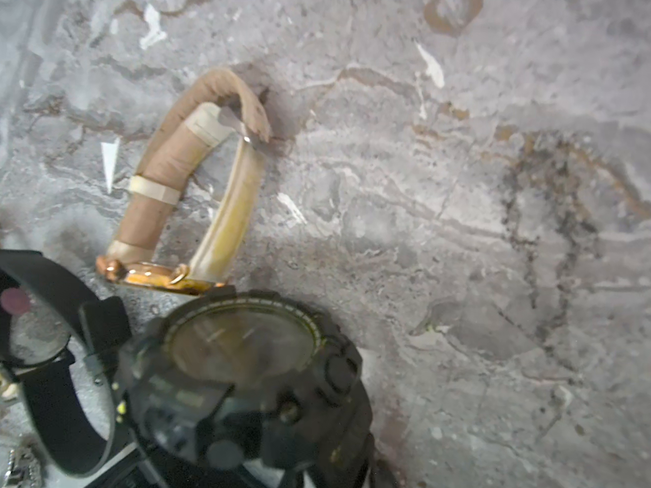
To reach the horizontal middle of the picture, the tan-strapped watch @ (x=197, y=124) must slide right.
toward the tan-strapped watch @ (x=197, y=124), the camera-relative depth direction for the chunky black digital watch @ (x=237, y=389): farther
